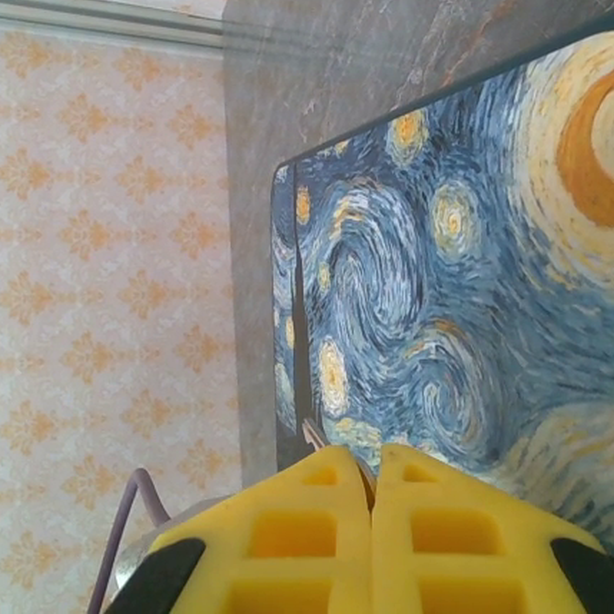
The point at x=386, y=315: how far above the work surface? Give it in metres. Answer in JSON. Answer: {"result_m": 0.076}
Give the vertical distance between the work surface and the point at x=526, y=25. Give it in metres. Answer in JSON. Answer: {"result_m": 0.000}
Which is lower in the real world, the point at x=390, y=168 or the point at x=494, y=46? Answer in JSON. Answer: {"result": "point at x=494, y=46"}
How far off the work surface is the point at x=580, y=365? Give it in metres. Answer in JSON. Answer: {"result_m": 0.075}
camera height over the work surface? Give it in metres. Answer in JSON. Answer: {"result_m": 0.133}
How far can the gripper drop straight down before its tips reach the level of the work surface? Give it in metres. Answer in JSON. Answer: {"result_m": 0.093}
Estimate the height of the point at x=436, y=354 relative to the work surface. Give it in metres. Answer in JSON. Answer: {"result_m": 0.075}
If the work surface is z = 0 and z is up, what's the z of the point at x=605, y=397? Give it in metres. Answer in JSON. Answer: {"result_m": 0.075}
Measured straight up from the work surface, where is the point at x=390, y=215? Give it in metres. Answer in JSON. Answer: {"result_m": 0.076}
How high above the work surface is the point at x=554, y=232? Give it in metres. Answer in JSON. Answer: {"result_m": 0.075}
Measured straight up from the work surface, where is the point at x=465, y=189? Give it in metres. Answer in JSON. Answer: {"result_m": 0.075}
